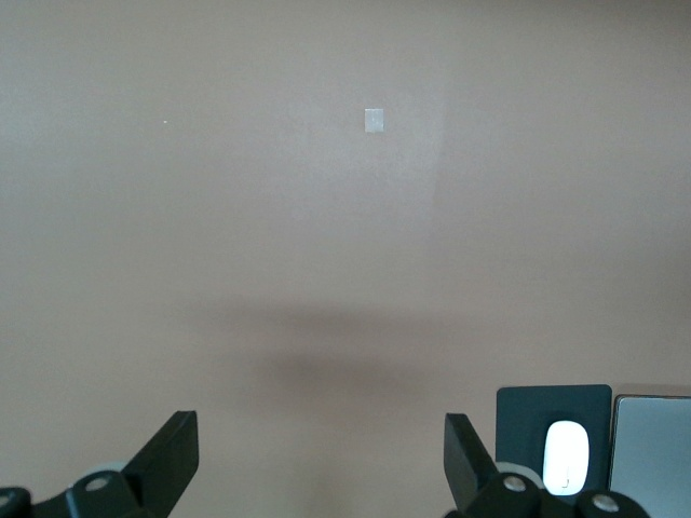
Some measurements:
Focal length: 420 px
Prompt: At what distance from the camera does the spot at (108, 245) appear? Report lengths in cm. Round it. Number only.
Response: 58

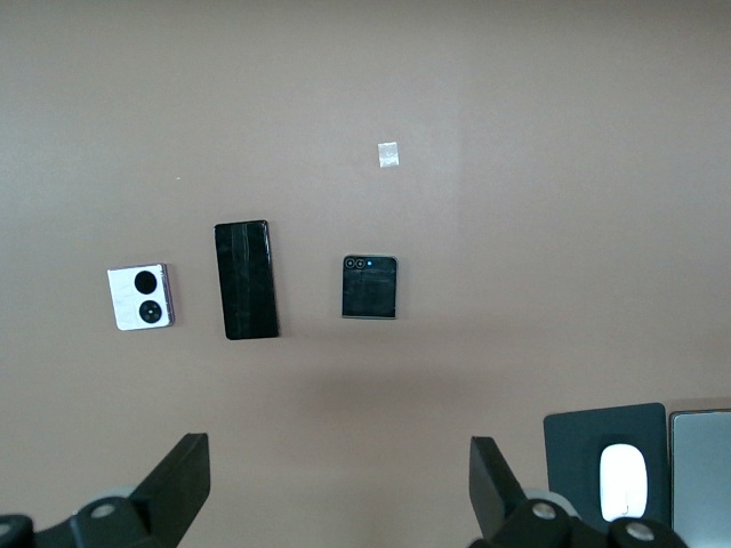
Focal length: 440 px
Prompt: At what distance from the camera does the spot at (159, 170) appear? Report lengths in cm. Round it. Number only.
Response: 58

